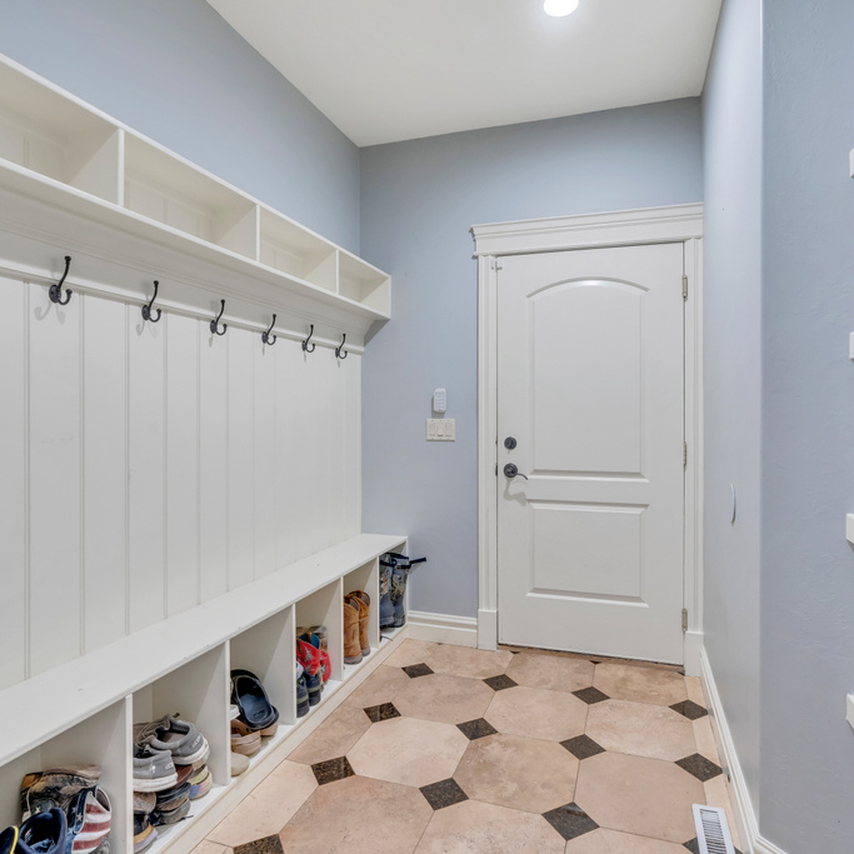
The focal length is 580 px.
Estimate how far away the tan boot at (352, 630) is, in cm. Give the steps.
Edges: (348, 596), (352, 664)
Real size ≈ 29.4 cm
Size in the image = √((352 − 348)² + (664 − 596)²) = 68 px
Distance from the camera = focal length × real size ÷ size in the image = 580 × 29.4 ÷ 68 = 250.8 cm
